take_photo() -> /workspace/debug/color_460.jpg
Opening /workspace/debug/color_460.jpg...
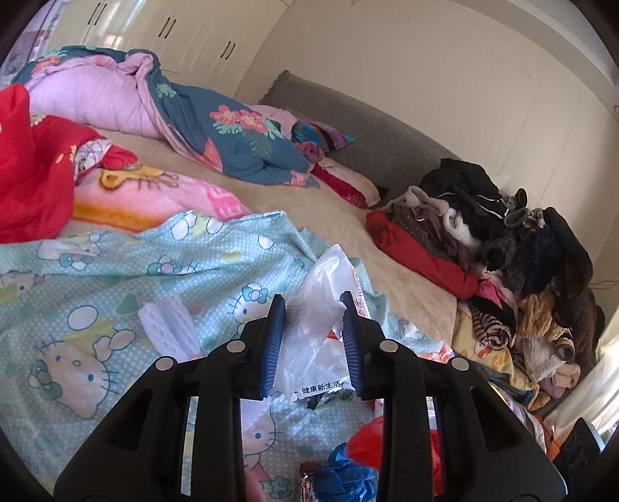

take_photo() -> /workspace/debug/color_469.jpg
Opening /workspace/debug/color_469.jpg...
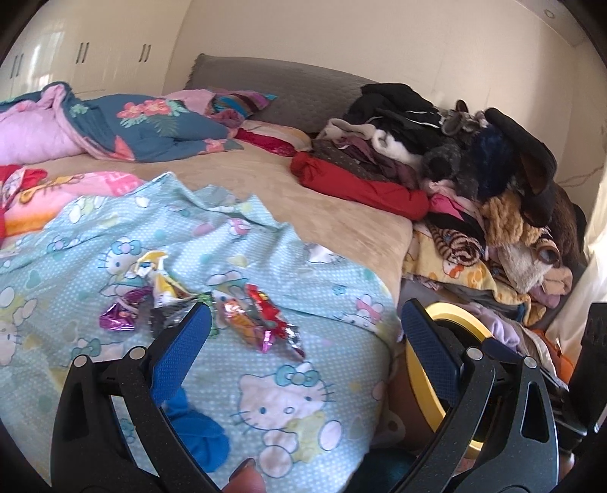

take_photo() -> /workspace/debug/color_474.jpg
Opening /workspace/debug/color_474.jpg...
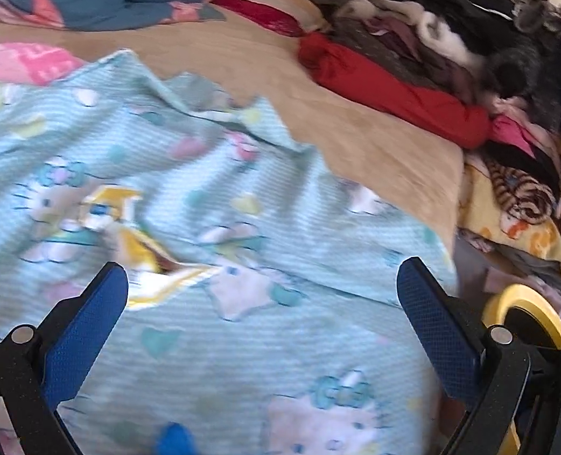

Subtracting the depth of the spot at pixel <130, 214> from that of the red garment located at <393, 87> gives 464 mm.
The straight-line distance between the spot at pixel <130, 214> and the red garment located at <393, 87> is 674 mm.
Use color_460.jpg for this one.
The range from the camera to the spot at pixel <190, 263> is 288 mm.
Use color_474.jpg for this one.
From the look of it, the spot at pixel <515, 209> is 710 mm from the camera.
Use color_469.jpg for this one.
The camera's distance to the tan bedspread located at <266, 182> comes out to 714 mm.
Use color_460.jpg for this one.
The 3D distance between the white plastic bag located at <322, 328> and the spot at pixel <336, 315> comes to 8 mm.
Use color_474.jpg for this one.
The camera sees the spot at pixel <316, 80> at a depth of 711 mm.
